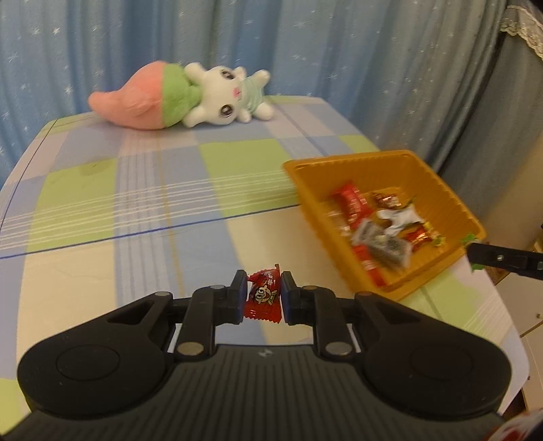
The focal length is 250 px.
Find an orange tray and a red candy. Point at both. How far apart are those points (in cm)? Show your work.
Orange tray: at (396, 172), depth ≈ 41.1 cm
Red candy: at (353, 204), depth ≈ 34.0 cm
Difference in the image plane ≈ 13.1 cm
Depth difference = 41.1 - 34.0 = 7.1 cm
Distance = sqrt(difference in the image plane^2 + depth difference^2) = sqrt(13.1^2 + 7.1^2) = 14.9 cm
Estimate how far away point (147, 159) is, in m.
0.39
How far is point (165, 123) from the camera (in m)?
0.43
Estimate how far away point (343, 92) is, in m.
0.84
